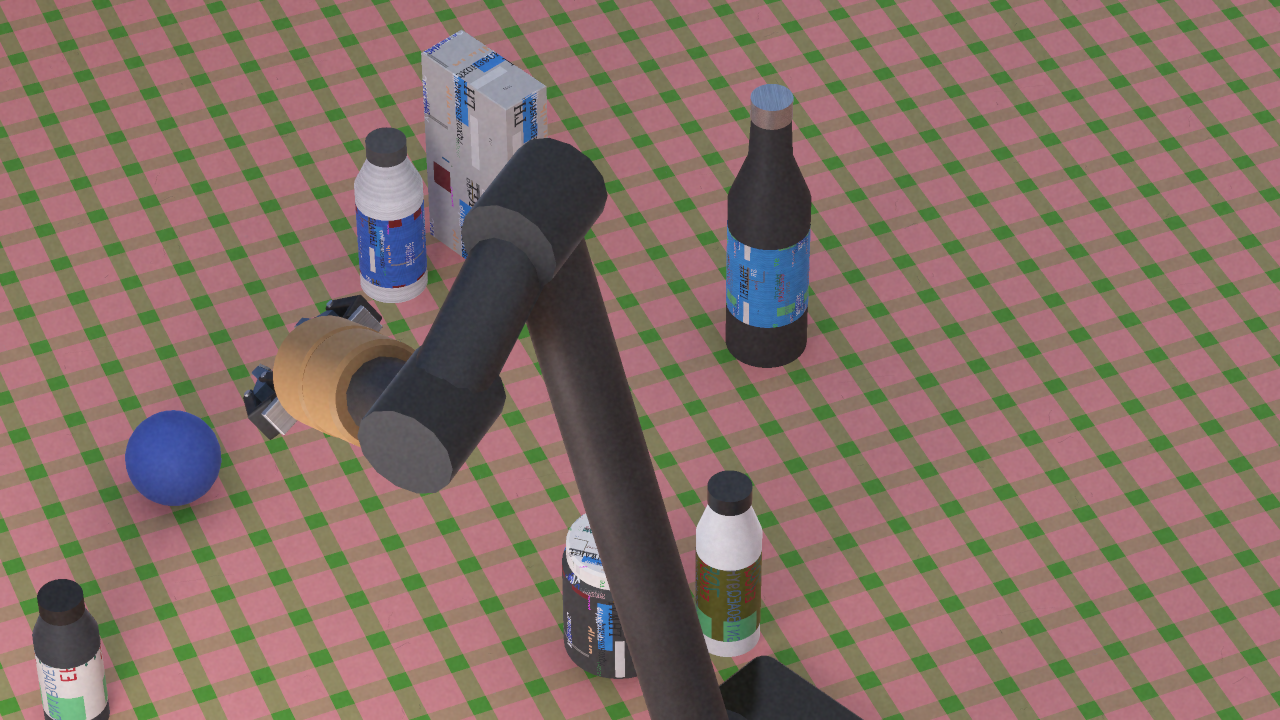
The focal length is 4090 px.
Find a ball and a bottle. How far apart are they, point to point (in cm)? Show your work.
Ball: pixel (173, 458), depth ≈ 284.6 cm
Bottle: pixel (768, 240), depth ≈ 291.1 cm
Offset in the image plane ≈ 44.3 cm
Depth offset = 291.1 − 284.6 = 6.5 cm
Total distance = √(offset in the image plane² + depth offset²) = √(44.3² + 6.5²) = 44.8 cm
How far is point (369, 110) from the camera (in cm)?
321.3
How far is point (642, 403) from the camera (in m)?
2.968
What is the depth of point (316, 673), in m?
2.775
